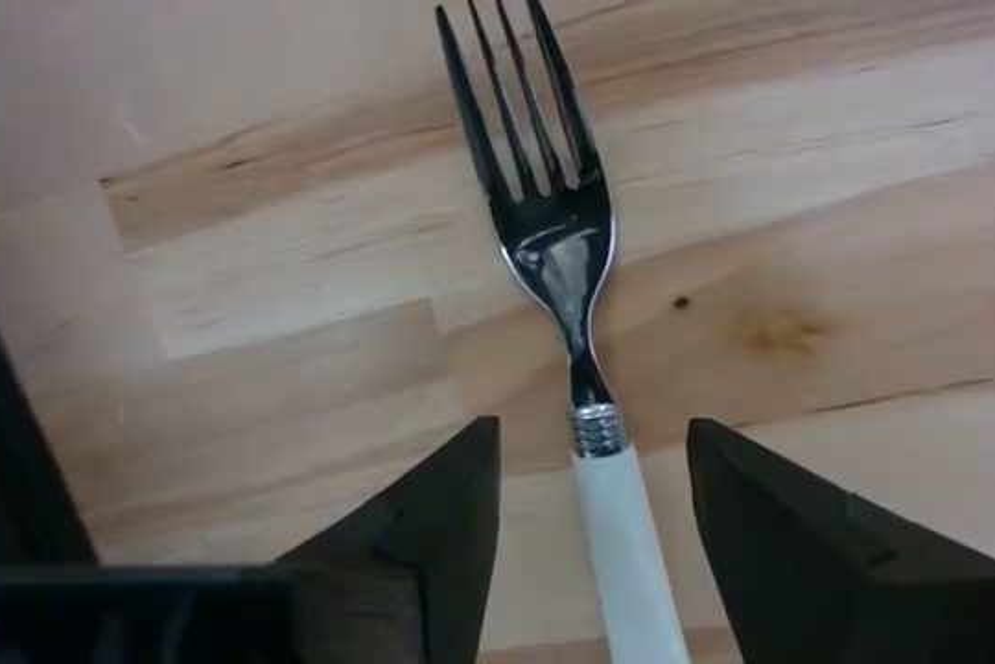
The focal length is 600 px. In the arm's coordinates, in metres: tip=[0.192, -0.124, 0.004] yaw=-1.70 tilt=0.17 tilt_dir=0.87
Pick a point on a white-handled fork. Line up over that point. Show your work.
White-handled fork: at (575, 332)
Where the gripper would land: (600, 414)
Offset right in the picture ~ -0.006 m
Offset up in the picture ~ 0.016 m
Picture right, in the arm's axes = (cos(yaw), sin(yaw)) = (cos(-1.70), sin(-1.70)) = (-0.129, -0.992)
Picture up, in the arm's axes = (-sin(yaw), cos(yaw)) = (0.992, -0.129)
Move = offset right * picture right + offset up * picture up = -0.006 * (-0.129, -0.992) + 0.016 * (0.992, -0.129) = (0.017, 0.004) m
Target = tip + move = (0.192, -0.124) + (0.017, 0.004) = (0.209, -0.120) m
Distance to move = sqrt(0.017**2 + 0.004**2) = 0.017 m
Already lined up (within 0.02 m)? 0.017 < 0.02, so yes
